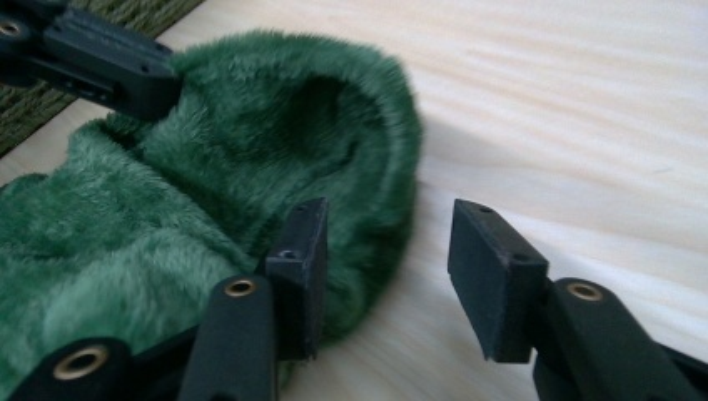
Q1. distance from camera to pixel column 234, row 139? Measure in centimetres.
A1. 13.4 centimetres

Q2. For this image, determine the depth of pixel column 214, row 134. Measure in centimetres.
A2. 13.0 centimetres

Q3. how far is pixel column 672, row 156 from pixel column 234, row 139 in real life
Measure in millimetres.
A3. 169 millimetres

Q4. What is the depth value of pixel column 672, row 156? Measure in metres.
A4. 0.141 metres

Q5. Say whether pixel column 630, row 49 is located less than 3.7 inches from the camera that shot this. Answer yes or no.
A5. no

